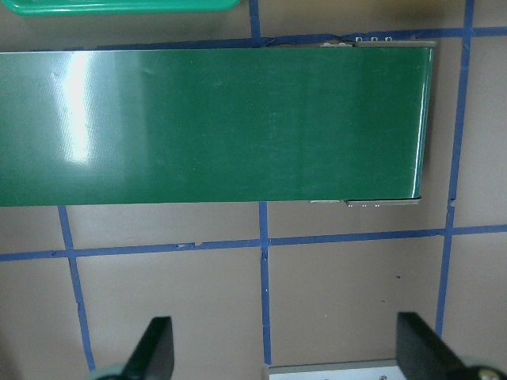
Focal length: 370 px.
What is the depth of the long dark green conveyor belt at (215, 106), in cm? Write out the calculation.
Actual size ~ 14.5 cm
Endpoints: (215, 49), (217, 200)
Size in the image = sqrt((217 - 215)**2 + (200 - 49)**2) = 151 px
Distance = focal length * actual size / size in the image = 370 * 14.5 / 151 = 35.5 cm
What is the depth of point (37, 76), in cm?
34.5
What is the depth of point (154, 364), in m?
0.119
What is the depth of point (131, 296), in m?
0.486
